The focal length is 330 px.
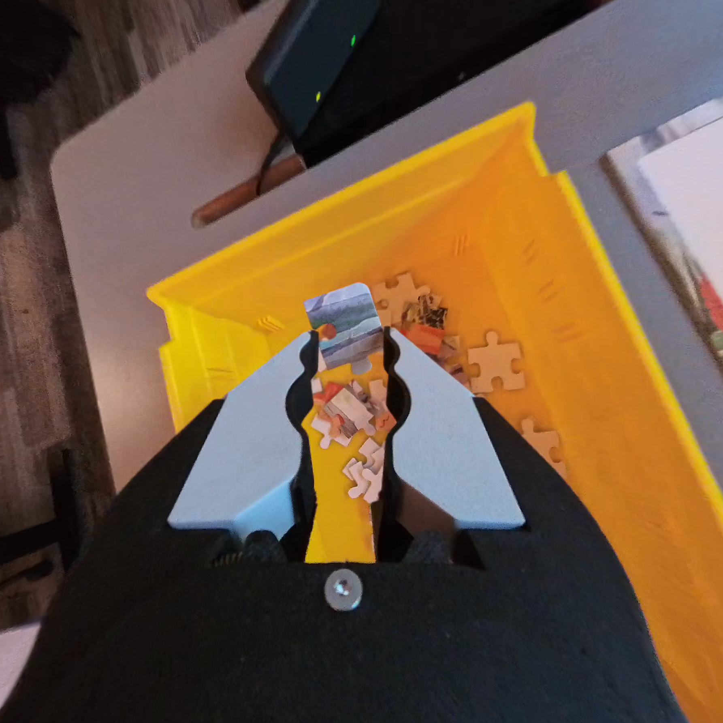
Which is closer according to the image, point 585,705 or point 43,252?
point 585,705

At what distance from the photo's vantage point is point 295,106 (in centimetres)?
25.9

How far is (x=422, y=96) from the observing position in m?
0.271

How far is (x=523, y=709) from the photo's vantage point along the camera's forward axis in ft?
0.130

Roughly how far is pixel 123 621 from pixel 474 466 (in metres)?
0.069

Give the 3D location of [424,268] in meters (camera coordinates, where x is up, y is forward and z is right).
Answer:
(0.070, 0.248, 0.046)

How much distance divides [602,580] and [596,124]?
29.1cm

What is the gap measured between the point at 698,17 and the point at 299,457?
0.368 m

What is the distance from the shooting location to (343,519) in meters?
0.246

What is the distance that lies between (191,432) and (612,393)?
169mm

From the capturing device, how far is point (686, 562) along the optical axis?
13.8 centimetres

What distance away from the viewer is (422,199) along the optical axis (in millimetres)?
176

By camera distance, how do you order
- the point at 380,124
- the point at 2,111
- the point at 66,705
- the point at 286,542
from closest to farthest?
1. the point at 66,705
2. the point at 286,542
3. the point at 380,124
4. the point at 2,111

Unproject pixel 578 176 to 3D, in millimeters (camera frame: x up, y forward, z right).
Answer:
(127, 230, 149)

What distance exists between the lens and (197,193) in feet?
1.008

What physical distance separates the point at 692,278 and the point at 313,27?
305 millimetres

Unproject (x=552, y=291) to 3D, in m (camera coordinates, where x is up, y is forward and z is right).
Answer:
(0.035, 0.168, 0.096)

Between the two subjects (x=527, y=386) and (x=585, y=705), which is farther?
(x=527, y=386)

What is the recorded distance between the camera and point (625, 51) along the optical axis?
229 mm

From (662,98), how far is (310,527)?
378mm

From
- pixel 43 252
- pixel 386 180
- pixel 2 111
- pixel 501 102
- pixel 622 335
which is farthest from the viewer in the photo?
pixel 2 111

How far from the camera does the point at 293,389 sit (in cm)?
9.8

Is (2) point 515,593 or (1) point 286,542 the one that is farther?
(1) point 286,542
